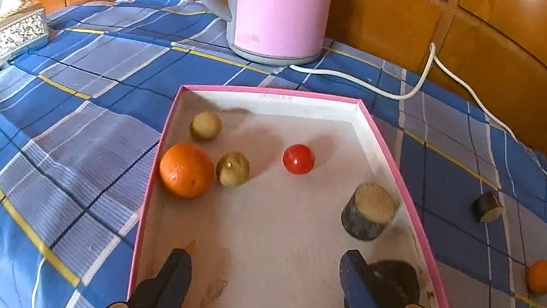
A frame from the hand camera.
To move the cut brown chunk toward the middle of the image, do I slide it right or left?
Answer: left
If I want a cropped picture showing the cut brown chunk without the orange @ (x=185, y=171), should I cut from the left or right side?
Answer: left
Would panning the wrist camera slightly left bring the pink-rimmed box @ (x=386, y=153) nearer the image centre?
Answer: no
